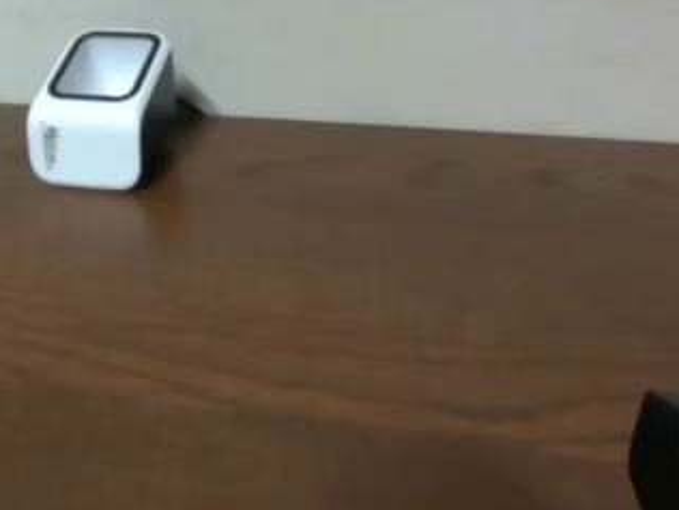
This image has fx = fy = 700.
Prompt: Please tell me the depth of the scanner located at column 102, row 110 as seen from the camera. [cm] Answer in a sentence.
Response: That's 47.6 cm.

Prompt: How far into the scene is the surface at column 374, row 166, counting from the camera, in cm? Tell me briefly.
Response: Roughly 56.3 cm.

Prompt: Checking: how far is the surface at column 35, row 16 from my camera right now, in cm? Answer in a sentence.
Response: The camera is 59.7 cm from the surface at column 35, row 16.

